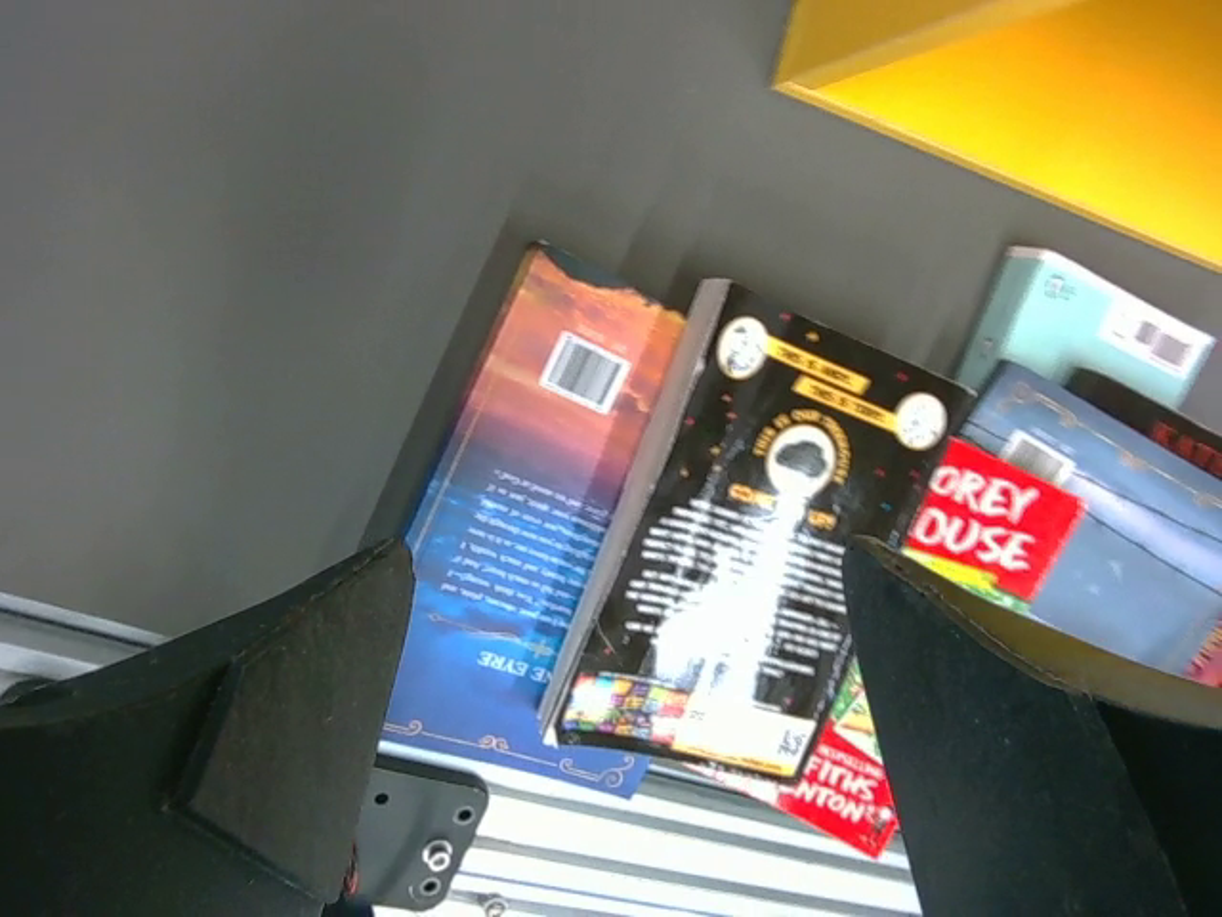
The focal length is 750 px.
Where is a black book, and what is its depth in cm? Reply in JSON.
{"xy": [764, 554], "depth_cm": 31.5}
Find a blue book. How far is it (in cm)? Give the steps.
Pixel: (526, 516)
Edge pixels: (513, 767), (571, 264)
Size in pixels = sqrt((571 - 513)^2 + (767 - 264)^2) = 506 px
Real size: about 21.6 cm
Distance = focal length * real size / size in pixels = 750 * 21.6 / 506 = 32.0 cm
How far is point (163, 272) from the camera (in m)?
0.262
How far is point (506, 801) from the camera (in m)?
0.365
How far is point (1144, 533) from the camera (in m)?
0.340
